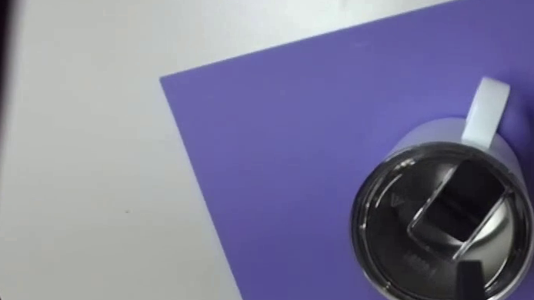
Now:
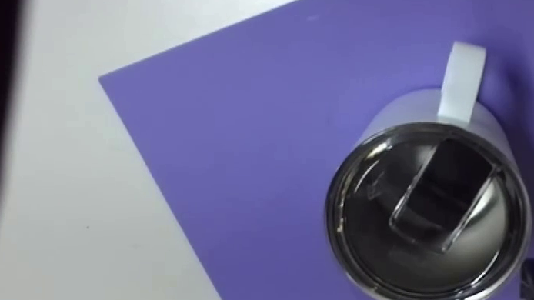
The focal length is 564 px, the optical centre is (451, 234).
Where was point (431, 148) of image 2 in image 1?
[452, 167]
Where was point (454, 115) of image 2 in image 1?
[476, 139]
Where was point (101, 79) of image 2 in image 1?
[162, 80]
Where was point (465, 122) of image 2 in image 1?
[485, 147]
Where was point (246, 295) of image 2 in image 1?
[265, 290]
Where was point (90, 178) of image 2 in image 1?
[139, 168]
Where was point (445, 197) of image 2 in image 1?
[460, 211]
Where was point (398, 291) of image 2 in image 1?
[407, 292]
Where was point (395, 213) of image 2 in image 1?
[413, 222]
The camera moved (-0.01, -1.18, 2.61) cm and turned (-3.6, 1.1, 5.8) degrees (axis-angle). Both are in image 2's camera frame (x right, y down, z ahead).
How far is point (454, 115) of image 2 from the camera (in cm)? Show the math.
Same point in image 1: (476, 139)
Lens distortion: small
Without the rotation = (476, 139) rotated by (3.6, -1.1, -5.8) degrees = (454, 101)
Shift in y = 101 - 115 = -14 px
Pixels from centre = 101 - 234 = -133 px
Depth = (focal length · move down - pixels from centre · move ahead) / shift = (564 · (-1.18) - (-133) · 2.61) / (-14) = (-665.52 - (-347.13)) / (-14) = -318.39 / (-14) = 22.7 cm
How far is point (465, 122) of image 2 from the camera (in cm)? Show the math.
Same point in image 1: (485, 147)
Lens distortion: small
Without the rotation = (485, 147) rotated by (3.6, -1.1, -5.8) degrees = (464, 108)
Shift in y = 108 - 122 = -14 px
Pixels from centre = 108 - 234 = -126 px
Depth = (focal length · move down - pixels from centre · move ahead) / shift = (564 · (-1.18) - (-126) · 2.61) / (-14) = (-665.52 - (-328.86)) / (-14) = -336.66 / (-14) = 24.0 cm
